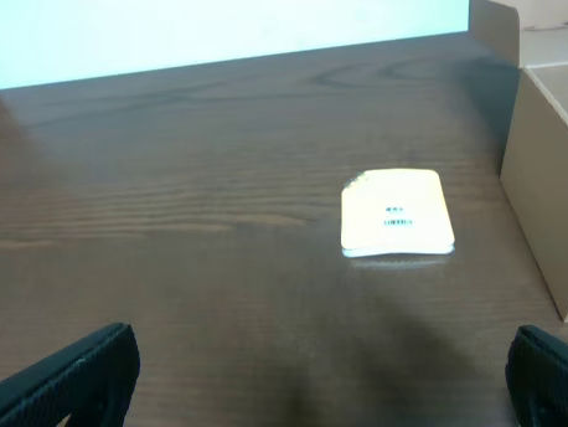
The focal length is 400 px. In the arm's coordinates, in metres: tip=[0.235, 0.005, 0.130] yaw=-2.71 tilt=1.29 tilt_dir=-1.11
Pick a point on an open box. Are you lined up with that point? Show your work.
Open box: at (558, 216)
Spot straight below the gripper: below the picture
Offset right in the picture ≈ 0.129 m
Offset up in the picture ≈ 0.119 m
Picture right, in the arm's axes = (cos(yaw), sin(yaw)) = (cos(-2.71), sin(-2.71)) = (-0.908, -0.418)
Picture up, in the arm's axes = (-sin(yaw), cos(yaw)) = (0.418, -0.908)
Move = offset right · picture right + offset up · picture up = 0.129 · (-0.908, -0.418) + 0.119 · (0.418, -0.908) = (-0.067, -0.162) m
Target = tip + move = (0.235, 0.005) + (-0.067, -0.162) = (0.168, -0.157) m
Length of the move = √((-0.067)² + (-0.162)²) = 0.175 m
Lined up (within 0.02 m)? 0.175 ≥ 0.02, so no
